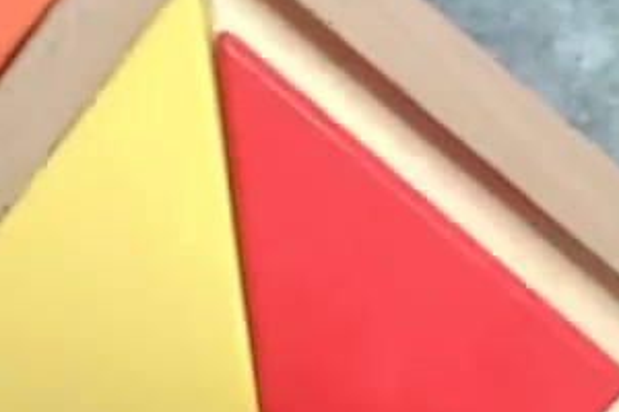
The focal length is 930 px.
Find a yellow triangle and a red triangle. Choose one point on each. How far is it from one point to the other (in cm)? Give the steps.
Yellow triangle: pixel (75, 386), depth ≈ 11.7 cm
Red triangle: pixel (397, 334), depth ≈ 12.1 cm
Offset in the image plane ≈ 4.1 cm
Depth offset = 12.1 − 11.7 = 0.4 cm
Distance = √(offset in the image plane² + depth offset²) = √(4.1² + 0.4²) = 4.1 cm
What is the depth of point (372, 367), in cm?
12.2
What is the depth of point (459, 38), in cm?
10.9
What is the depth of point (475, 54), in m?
0.11
